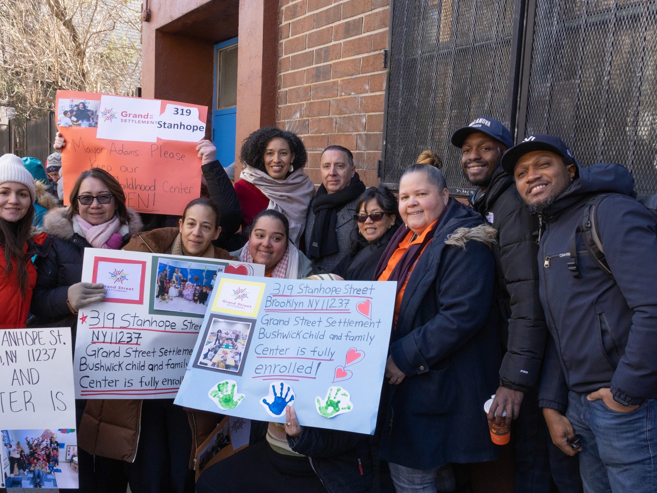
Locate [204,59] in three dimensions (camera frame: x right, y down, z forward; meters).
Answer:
(-1.70, -2.55, 7.48)

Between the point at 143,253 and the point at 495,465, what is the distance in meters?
2.18

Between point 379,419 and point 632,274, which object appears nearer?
point 632,274

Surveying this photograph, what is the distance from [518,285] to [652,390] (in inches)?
24.5

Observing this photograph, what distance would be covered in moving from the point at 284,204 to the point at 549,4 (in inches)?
78.0

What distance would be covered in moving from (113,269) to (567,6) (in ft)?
9.16

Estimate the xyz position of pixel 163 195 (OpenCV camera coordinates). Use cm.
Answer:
(-109, -34, 361)

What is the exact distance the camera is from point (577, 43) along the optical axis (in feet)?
10.0

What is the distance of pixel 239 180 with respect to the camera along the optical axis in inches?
158

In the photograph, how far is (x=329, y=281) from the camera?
2.47 meters

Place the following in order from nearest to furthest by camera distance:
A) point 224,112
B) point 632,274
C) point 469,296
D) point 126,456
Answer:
point 632,274
point 469,296
point 126,456
point 224,112

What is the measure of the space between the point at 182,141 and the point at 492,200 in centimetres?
204

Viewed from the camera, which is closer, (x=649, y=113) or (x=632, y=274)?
(x=632, y=274)

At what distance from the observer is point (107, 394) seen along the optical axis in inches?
105

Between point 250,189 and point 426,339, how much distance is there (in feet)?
6.77

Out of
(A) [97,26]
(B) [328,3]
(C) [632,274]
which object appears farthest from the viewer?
(A) [97,26]

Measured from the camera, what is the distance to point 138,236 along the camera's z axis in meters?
2.98

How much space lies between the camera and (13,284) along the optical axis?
2.67 m

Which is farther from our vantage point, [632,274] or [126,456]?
[126,456]

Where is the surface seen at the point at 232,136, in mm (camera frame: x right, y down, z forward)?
(-1227, -1401, 6976)

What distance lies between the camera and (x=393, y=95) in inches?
164

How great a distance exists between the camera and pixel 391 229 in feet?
10.3

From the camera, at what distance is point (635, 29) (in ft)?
9.15
